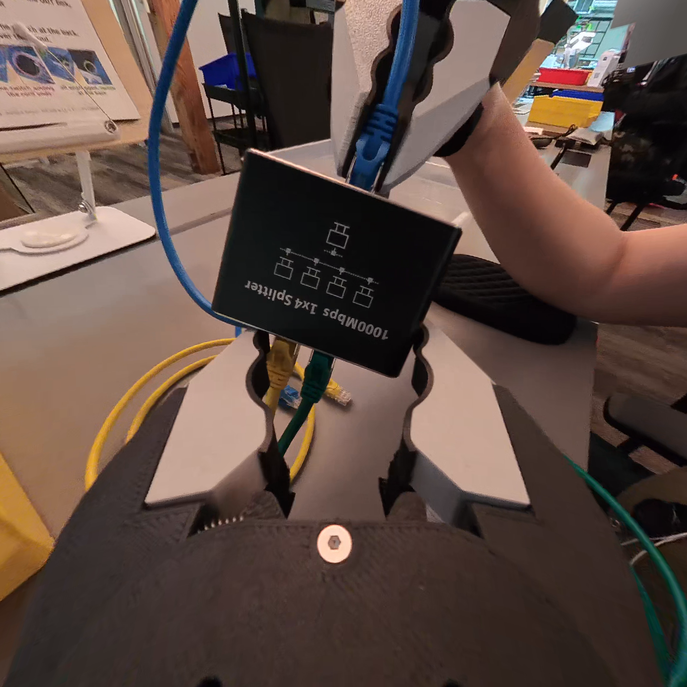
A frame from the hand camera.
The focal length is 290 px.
What distance separates the spot at (19, 142) from the camera?
[A] 0.114 m [B] 0.284 m [C] 0.180 m
Answer: [B]
Where along the depth axis is the spot at (18, 233), counting from the camera?
[A] 0.414 m [B] 0.157 m [C] 0.255 m
Answer: [A]
Work out how far the spot at (645, 472) is from the camera's viewpoint.
[A] 0.602 m [B] 0.393 m [C] 0.257 m [D] 0.168 m
Answer: [B]
Distance of the spot at (528, 677) from the lens?
[A] 0.037 m [B] 0.064 m
Answer: [A]
distance from camera to the spot at (321, 471)?
[A] 0.103 m [B] 0.214 m
Answer: [B]
